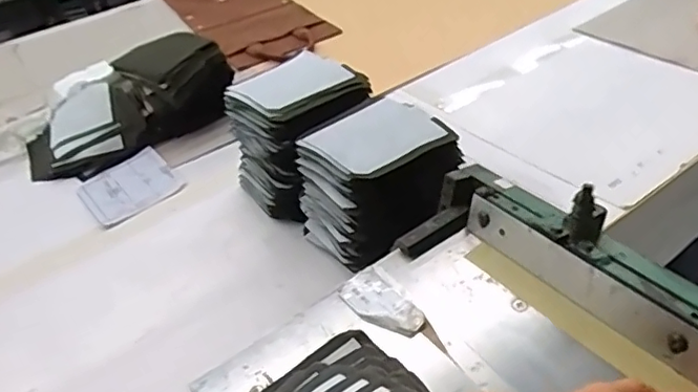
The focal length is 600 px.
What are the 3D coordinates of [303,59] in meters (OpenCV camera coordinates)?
(-0.060, -0.184, 0.803)

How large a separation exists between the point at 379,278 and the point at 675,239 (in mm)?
526

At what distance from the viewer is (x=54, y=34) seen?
128.4cm

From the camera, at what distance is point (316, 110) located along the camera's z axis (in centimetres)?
70.6

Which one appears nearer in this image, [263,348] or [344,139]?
[263,348]

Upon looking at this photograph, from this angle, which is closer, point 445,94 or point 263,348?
point 263,348

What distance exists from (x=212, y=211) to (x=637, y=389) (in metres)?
0.589

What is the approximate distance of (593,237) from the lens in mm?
476

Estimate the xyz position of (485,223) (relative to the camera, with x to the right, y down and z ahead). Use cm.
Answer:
(12.4, 2.5, 53.8)

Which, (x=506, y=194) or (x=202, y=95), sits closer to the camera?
(x=506, y=194)

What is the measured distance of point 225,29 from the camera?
1.261 m

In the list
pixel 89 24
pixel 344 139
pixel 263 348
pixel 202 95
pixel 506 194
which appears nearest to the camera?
pixel 263 348

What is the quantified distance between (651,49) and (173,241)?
2.670 feet

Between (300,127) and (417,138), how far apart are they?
0.142 metres

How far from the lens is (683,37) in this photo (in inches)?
38.65

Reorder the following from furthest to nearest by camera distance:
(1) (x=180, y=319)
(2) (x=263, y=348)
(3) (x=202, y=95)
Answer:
1. (3) (x=202, y=95)
2. (1) (x=180, y=319)
3. (2) (x=263, y=348)

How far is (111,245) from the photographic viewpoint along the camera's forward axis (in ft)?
2.607

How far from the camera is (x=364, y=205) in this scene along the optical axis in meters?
0.631

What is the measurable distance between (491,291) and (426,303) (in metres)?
0.055

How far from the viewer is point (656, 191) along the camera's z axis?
721 millimetres

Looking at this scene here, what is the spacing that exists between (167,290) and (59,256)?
0.174 m

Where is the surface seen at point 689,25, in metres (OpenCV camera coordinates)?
(0.585, -0.293, 0.997)

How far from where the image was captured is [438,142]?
2.125ft
